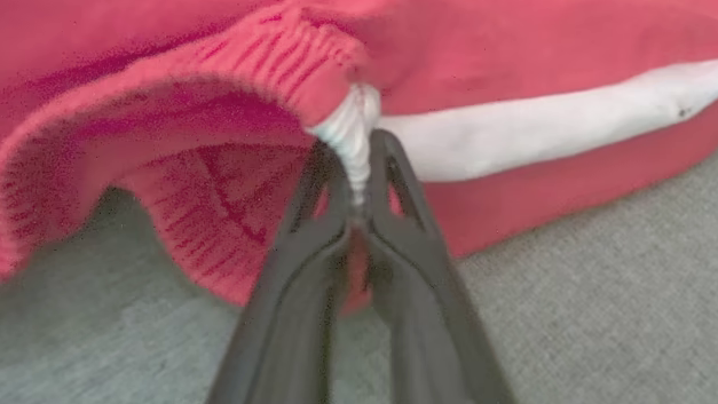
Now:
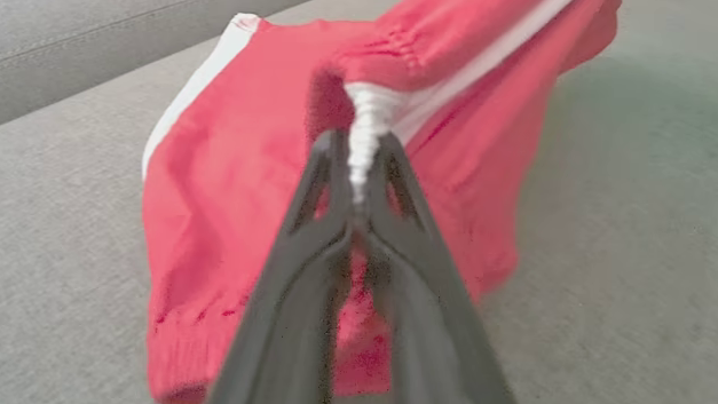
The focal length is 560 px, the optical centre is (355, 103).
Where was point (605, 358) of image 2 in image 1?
out of view
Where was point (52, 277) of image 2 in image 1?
hidden
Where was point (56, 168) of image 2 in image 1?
hidden
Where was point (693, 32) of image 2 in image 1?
out of view
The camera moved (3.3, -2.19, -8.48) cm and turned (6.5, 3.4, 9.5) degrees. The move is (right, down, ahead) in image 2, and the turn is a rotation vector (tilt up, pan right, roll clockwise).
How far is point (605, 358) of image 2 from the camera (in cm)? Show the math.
Match in image 1: out of view, so can't triangulate
Depth by eye ≈ 21.4 cm
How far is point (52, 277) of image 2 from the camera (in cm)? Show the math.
Match in image 1: hidden, so can't triangulate
Depth by eye ≈ 22.0 cm
